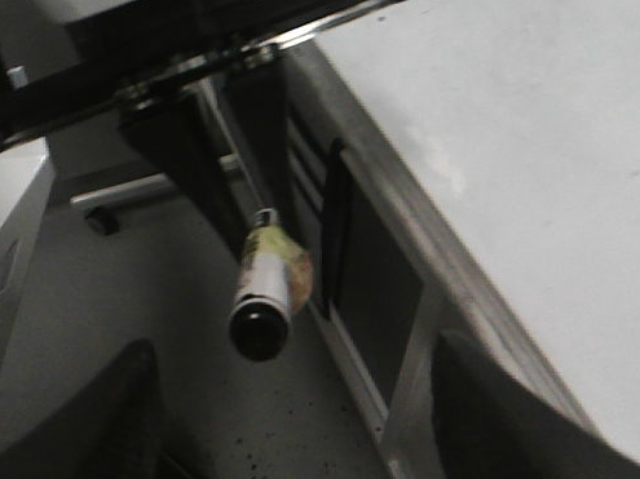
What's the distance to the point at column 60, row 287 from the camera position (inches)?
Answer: approx. 52.6 inches
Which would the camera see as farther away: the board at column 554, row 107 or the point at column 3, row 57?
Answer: the point at column 3, row 57
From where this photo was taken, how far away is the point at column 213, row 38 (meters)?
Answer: approx. 0.196 meters
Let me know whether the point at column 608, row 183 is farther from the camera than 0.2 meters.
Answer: yes
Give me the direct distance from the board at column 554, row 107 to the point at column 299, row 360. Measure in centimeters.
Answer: approx. 92.4 centimeters
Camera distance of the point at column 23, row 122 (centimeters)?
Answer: approx. 19.9 centimeters
